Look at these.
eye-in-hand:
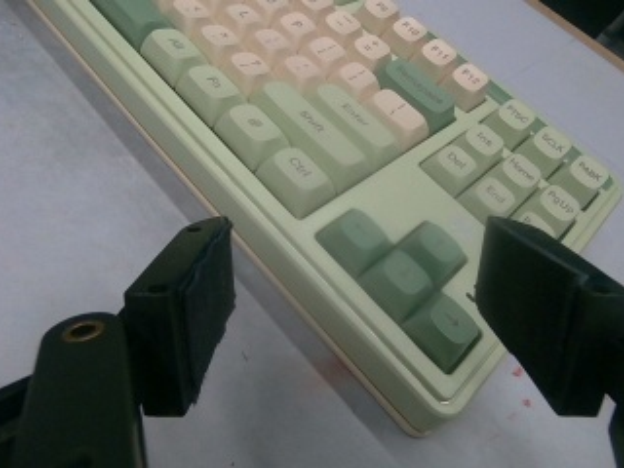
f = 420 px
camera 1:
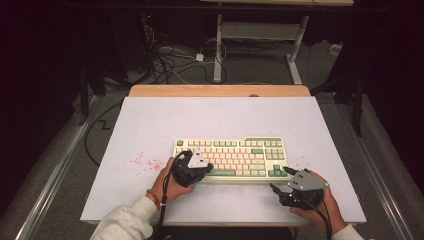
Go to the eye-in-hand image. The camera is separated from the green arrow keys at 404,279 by 12.5 cm.
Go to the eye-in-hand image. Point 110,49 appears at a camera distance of 16.0 cm.
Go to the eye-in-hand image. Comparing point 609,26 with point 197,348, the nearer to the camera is point 197,348.
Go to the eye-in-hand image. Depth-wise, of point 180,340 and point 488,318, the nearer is point 180,340.
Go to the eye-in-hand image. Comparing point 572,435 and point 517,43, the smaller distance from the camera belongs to point 572,435.
